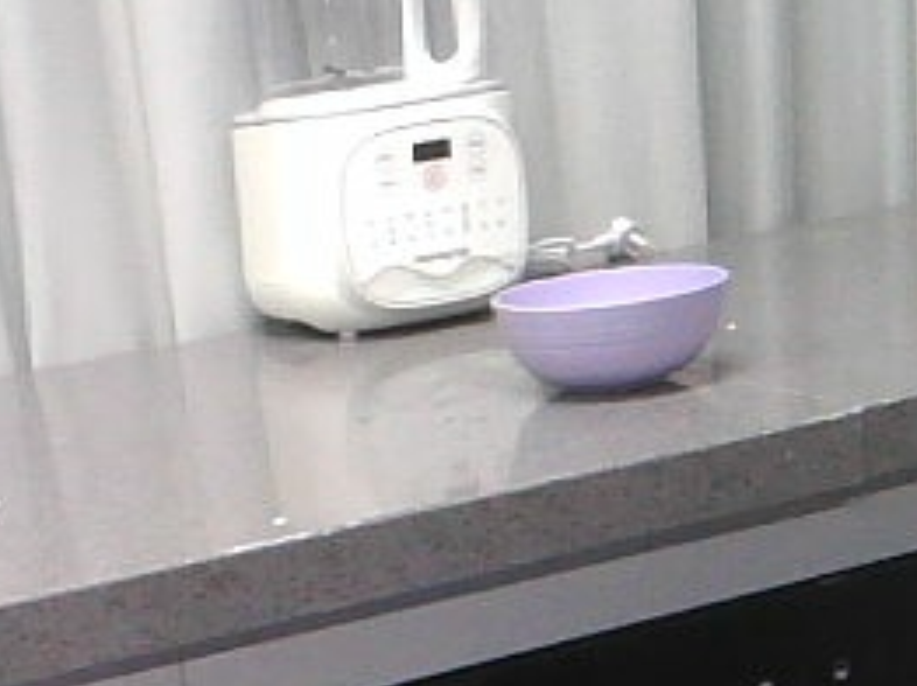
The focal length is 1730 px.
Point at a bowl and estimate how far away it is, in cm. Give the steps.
Pixel: (600, 330)
Edge pixels: (506, 340), (718, 315)
Apparent span = √((718 - 506)² + (340 - 315)²) = 213 px
Real span ≈ 11.8 cm
Depth = focal length × real span / apparent span = 1730 × 11.8 / 213 = 95.8 cm
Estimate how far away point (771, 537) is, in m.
0.909
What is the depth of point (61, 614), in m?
0.785
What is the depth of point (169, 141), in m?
1.397
